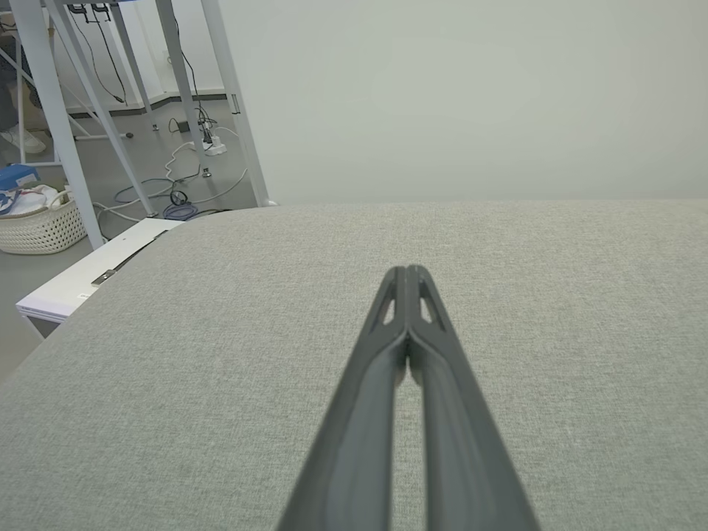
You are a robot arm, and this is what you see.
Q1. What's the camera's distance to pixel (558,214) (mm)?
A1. 404 millimetres

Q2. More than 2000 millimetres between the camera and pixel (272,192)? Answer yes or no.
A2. no

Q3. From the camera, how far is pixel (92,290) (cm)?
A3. 75 centimetres

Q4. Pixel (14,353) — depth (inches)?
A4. 36 inches

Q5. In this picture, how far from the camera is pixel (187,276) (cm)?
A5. 39 centimetres

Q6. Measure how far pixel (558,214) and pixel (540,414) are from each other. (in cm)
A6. 28 centimetres

